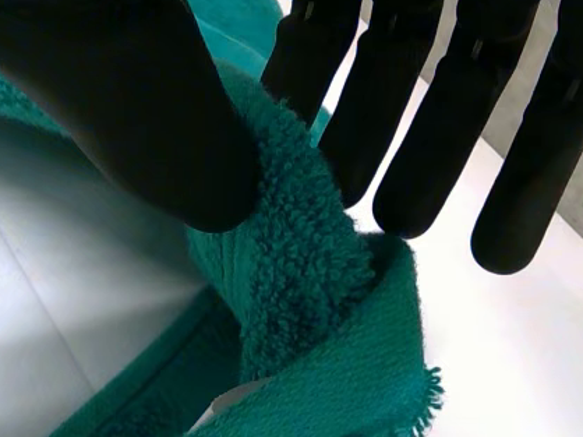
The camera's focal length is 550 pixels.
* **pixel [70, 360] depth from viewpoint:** 15.5 centimetres.
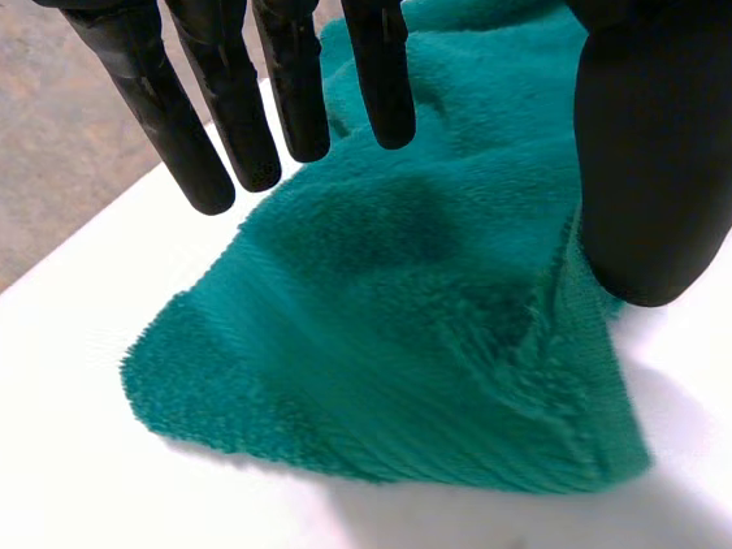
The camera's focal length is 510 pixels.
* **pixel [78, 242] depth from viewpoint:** 54.9 centimetres.
